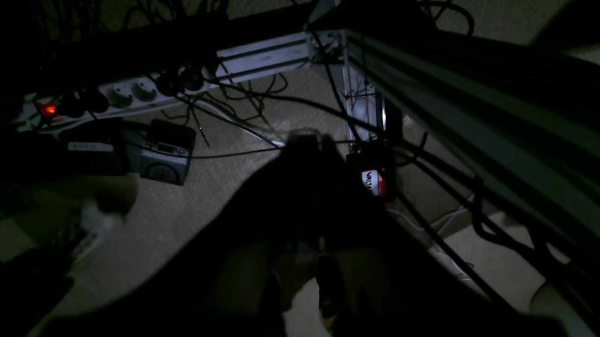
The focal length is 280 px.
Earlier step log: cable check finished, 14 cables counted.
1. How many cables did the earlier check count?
14 cables
2. Identify the one closer to the camera: the spot at 451,130 or the white power strip at 125,93. Answer in a sentence.
In the depth comparison of the spot at 451,130 and the white power strip at 125,93, the closer one is the spot at 451,130.
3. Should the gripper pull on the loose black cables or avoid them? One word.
Avoid
4. Measure how far the spot at 163,154 and the white power strip at 125,93 are from each other. Give it in metres. Answer in a sentence.
Taking depth into account, the spot at 163,154 and the white power strip at 125,93 are 0.166 metres apart.
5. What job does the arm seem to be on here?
Probably working around cables and power plugs
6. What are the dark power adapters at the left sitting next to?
They're next to the strip of sockets, on the carpet-like floor.
